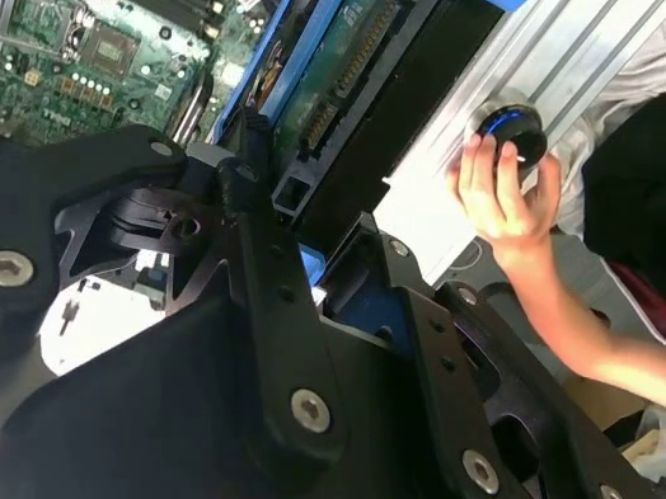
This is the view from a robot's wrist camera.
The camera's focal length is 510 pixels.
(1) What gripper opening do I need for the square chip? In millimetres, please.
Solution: 41mm
